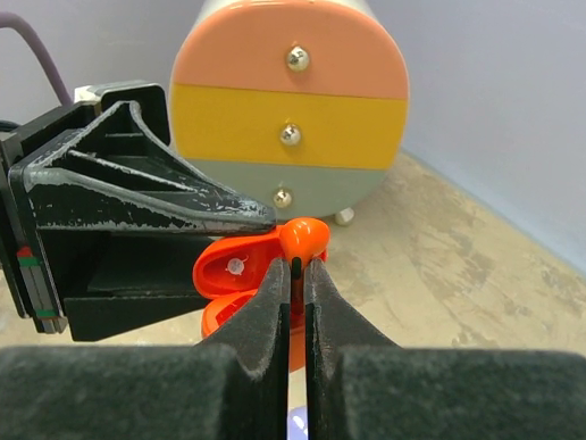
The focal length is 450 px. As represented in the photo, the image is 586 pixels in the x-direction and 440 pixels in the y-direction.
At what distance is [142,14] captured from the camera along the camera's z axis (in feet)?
1.92

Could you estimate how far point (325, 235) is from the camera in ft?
0.49

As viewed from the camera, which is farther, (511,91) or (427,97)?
(427,97)

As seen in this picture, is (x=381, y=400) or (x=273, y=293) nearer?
(x=381, y=400)

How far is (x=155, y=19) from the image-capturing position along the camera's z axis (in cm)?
59.9

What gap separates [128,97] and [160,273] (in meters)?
0.13

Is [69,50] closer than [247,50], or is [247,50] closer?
[247,50]

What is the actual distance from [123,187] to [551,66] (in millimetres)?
514

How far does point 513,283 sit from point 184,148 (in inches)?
15.24

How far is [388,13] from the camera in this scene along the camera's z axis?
26.05 inches

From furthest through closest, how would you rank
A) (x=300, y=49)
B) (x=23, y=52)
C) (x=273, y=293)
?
(x=23, y=52)
(x=300, y=49)
(x=273, y=293)

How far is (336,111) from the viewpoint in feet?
1.38

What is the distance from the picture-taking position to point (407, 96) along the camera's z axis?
0.42 meters

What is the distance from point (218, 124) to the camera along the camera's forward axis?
42.7 centimetres

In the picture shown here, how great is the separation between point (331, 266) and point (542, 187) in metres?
0.29

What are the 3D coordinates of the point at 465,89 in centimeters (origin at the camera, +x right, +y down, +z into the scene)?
(23.4, -17.7, 59.9)

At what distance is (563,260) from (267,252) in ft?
1.66

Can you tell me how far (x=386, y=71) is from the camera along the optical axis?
15.77 inches

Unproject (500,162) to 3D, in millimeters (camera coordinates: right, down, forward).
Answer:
(279, -78, 592)

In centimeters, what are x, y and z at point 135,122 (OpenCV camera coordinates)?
(-7.2, -4.5, 20.6)

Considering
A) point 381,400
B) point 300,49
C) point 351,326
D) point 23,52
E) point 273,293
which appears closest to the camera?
point 381,400

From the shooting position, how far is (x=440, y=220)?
0.57m

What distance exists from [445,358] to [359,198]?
0.46 m
